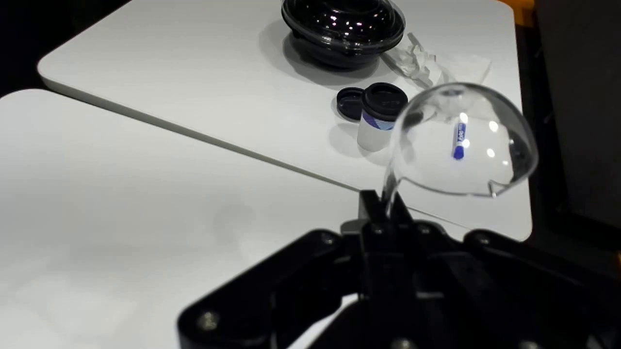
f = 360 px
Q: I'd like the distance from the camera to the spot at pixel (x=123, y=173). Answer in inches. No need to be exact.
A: About 20 in.
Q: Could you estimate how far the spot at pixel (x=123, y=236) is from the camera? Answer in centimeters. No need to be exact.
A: About 46 cm.
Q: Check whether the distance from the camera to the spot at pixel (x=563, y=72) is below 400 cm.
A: Yep.
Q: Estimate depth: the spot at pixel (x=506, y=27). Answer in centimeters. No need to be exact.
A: About 99 cm.
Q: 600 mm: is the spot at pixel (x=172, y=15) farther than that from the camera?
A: Yep.
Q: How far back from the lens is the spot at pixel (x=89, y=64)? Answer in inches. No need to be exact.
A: About 26 in.
